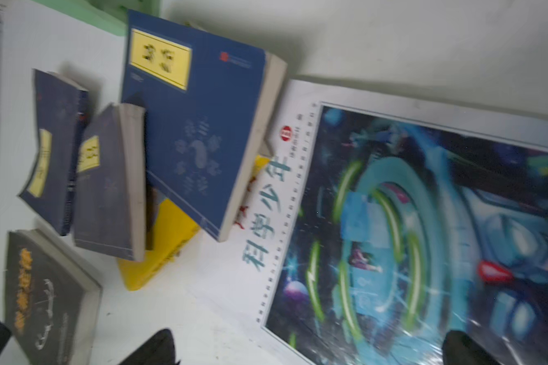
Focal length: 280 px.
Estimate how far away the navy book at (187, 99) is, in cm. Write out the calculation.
Actual span ~ 13.3 cm
Opposite edges: (159, 190), (209, 33)
Apparent span = sqrt((209 - 159)**2 + (190 - 33)**2) = 165 px
Depth = focal length * actual span / apparent span = 280 * 13.3 / 165 = 22.6 cm
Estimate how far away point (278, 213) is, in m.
0.216
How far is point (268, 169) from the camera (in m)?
0.223
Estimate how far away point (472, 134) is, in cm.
15.2
